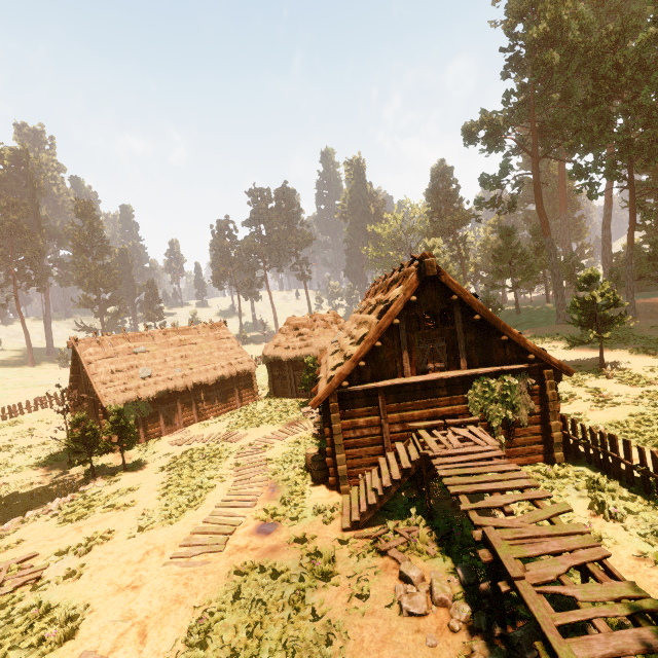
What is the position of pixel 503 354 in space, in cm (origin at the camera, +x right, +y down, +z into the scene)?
(642, 93, 1212)

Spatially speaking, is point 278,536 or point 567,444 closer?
point 278,536

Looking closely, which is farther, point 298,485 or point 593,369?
point 593,369

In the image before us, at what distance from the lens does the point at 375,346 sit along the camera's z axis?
454 inches

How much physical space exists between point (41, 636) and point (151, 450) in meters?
14.8

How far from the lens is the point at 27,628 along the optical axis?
7477 mm

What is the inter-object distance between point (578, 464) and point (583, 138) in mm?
29125

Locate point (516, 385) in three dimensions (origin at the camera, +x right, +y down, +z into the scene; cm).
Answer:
(672, 201, 1178)

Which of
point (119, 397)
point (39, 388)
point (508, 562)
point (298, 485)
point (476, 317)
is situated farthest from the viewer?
point (39, 388)

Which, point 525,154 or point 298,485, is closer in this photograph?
point 298,485

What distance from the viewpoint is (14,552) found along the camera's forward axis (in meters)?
11.0

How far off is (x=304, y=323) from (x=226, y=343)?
9.03 m

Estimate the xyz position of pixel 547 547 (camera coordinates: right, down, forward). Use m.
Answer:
(3.55, 3.55, 5.35)

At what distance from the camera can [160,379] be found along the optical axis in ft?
80.4

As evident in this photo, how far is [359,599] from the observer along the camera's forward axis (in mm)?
7055

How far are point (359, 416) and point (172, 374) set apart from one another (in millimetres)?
18792

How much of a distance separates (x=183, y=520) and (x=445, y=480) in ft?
30.0

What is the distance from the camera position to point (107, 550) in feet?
34.0

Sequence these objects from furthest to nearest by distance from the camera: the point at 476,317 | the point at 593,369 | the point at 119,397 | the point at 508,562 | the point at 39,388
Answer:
the point at 39,388 > the point at 119,397 > the point at 593,369 > the point at 476,317 > the point at 508,562

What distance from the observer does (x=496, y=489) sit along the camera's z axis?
7211mm

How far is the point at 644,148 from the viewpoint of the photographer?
83.6 ft

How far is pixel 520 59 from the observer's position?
1357 inches

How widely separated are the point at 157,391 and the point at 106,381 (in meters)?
3.25
